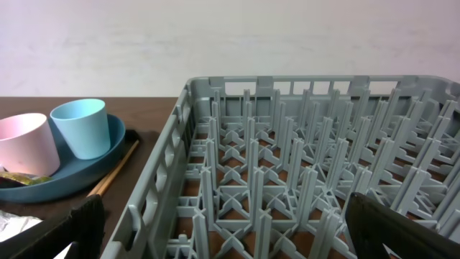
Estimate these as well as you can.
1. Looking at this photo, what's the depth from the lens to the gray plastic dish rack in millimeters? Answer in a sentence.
Seen from the camera, the gray plastic dish rack lies at a depth of 365 millimetres.
